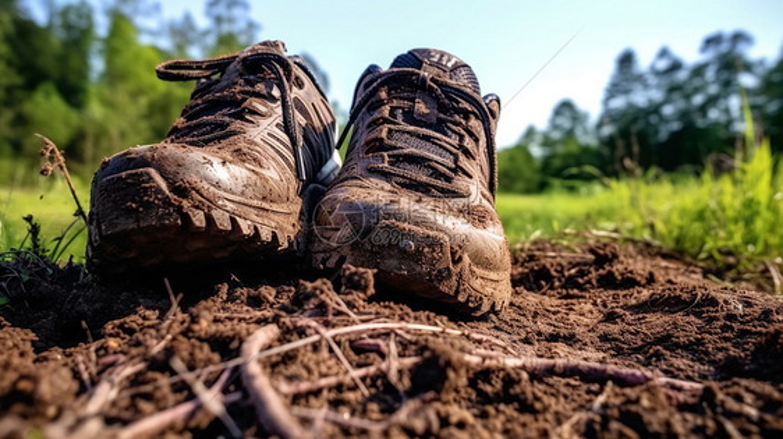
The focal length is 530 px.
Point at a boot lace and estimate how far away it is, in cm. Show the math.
Location: (421, 138)
Opposite edges: (360, 98), (495, 169)
Size in pixels = sqrt((495 - 360)^2 + (169 - 98)^2) = 153 px
Actual size ≈ 9.7 cm
Depth = focal length * actual size / size in pixels = 530 * 9.7 / 153 = 33.6 cm
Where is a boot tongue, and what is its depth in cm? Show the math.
Location: (439, 66)
Opposite edges: (397, 56), (477, 78)
Size in pixels = sqrt((477 - 397)^2 + (78 - 56)^2) = 83 px
Actual size ≈ 6.0 cm
Depth = focal length * actual size / size in pixels = 530 * 6.0 / 83 = 38.3 cm
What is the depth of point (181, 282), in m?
0.271
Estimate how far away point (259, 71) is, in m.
0.359
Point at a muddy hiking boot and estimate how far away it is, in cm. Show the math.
Location: (420, 186)
Opposite edges: (408, 52), (431, 297)
Size in pixels = sqrt((431 - 408)^2 + (297 - 52)^2) = 246 px
Actual size ≈ 14.0 cm
Depth = focal length * actual size / size in pixels = 530 * 14.0 / 246 = 30.2 cm
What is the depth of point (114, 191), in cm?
23.4
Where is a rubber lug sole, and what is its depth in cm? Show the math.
Location: (173, 229)
Opposite edges: (89, 218), (301, 243)
Size in pixels = sqrt((301 - 89)^2 + (243 - 218)^2) = 213 px
Actual size ≈ 9.7 cm
Depth = focal length * actual size / size in pixels = 530 * 9.7 / 213 = 24.1 cm
